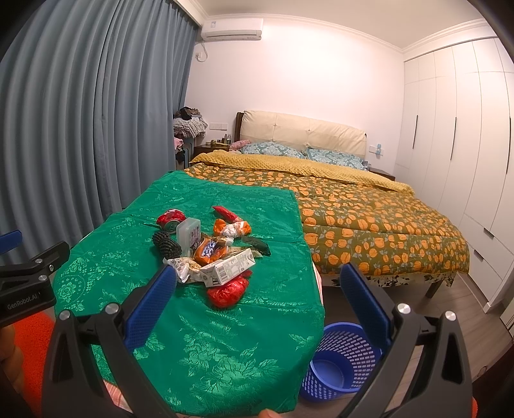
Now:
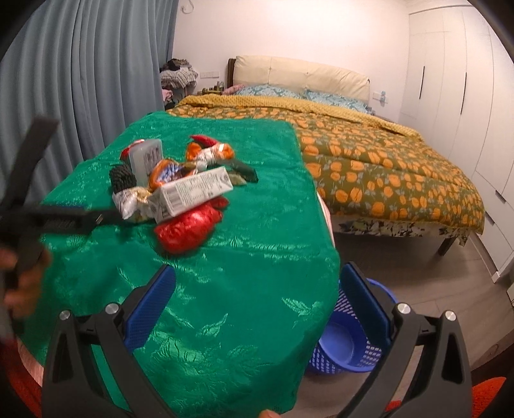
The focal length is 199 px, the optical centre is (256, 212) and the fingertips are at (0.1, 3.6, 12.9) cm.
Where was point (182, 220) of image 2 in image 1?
[227, 287]
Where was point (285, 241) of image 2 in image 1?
[290, 300]
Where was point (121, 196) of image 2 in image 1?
[174, 263]
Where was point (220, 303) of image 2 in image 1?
[253, 337]
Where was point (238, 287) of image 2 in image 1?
[263, 328]
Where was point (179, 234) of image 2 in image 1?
[226, 297]
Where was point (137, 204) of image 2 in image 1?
[188, 272]
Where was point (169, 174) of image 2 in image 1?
[209, 249]
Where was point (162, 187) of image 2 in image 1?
[214, 266]
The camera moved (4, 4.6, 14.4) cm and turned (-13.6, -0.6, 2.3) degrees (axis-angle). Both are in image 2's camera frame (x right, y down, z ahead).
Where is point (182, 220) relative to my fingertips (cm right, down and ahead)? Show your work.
In image 1: (227, 287)
Lens distortion: small
Without the rotation = (227, 287) rotated by (13.6, 0.6, -2.3) degrees = (233, 238)
Shift in x = 233 − 182 = 51 px
Pixels from centre = 233 − 256 = -23 px
Depth = (focal length × move right − pixels from centre × move ahead) / shift = (199 × 4 − (-23) × 14.4) / 51 = (796 − (-331.2)) / 51 = 1127.2 / 51 = 22.1 cm
Right of the camera ≈ -8.7 cm
Down from the camera ≈ 1.0 cm
From the fingertips = (right, down, depth) − fingertips = (-8.7, 1.0, 22.1) − (0.1, 3.6, 12.9) = (-8.8, -2.6, 9.2) cm
Is that point where the fingertips would close? no
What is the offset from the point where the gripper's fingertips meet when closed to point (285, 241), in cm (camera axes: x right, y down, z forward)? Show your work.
In image 1: (290, 300)
Lens distortion: small
Without the rotation = (290, 300) rotated by (13.6, 0.6, -2.3) degrees = (292, 247)
Shift in x = 292 − 285 = 7 px, too small to triangulate
Estimated depth ≈ 25.0 cm
Right of the camera = (x − centre x) × depth / focal length = (285 − 256) × 25.0 / 199 = 3.6 cm
Down from the camera = (y − centre y) × depth / focal length = (241 − 212) × 25.0 / 199 = 3.6 cm
From the fingertips = (right, down, depth) − fingertips = (3.6, 3.6, 25.0) − (0.1, 3.6, 12.9) = (3.5, 0.0, 12.1) cm
Is that point where the fingertips would close? no
